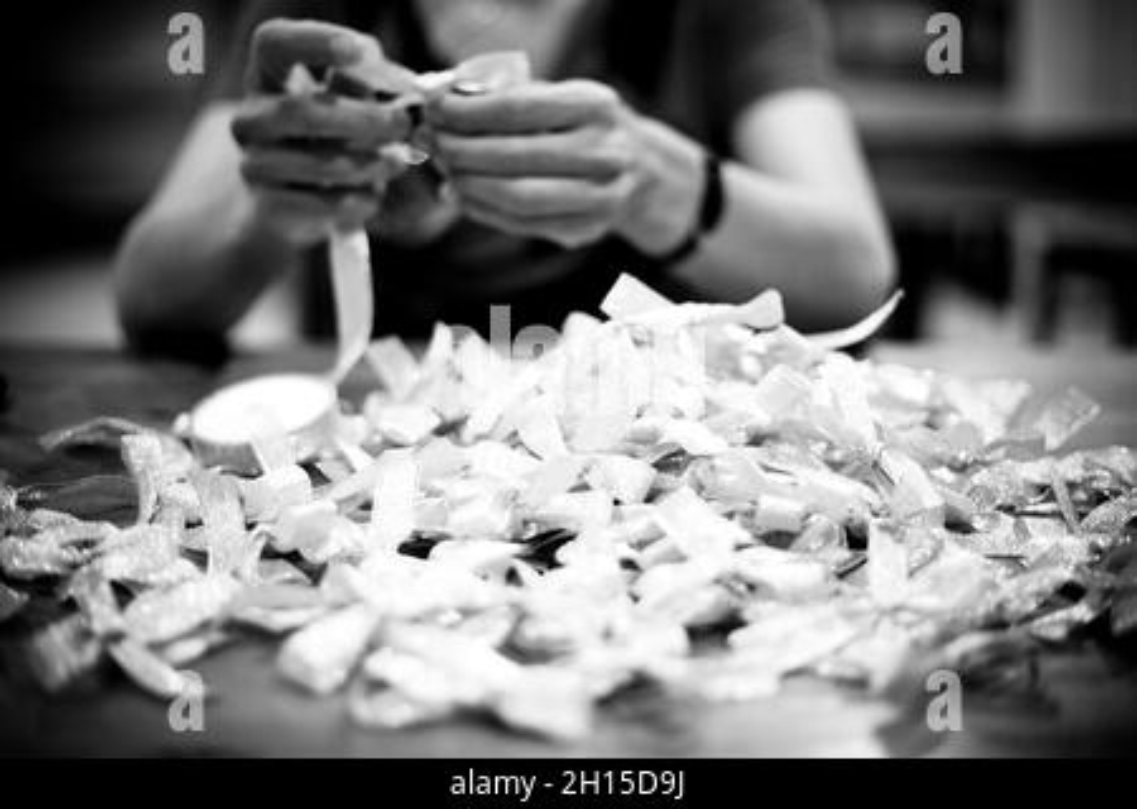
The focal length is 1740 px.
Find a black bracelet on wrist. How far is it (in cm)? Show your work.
Pixel: (706, 211)
Edges: (683, 261), (721, 163)
Span in the image = √((721 − 683)² + (261 − 163)²) = 105 px
Physical span ≈ 5.5 cm
Distance = focal length × physical span ÷ span in the image = 1740 × 5.5 ÷ 105 = 91.1 cm
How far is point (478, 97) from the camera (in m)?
0.74
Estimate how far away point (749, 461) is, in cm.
60.5
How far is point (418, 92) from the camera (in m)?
0.73
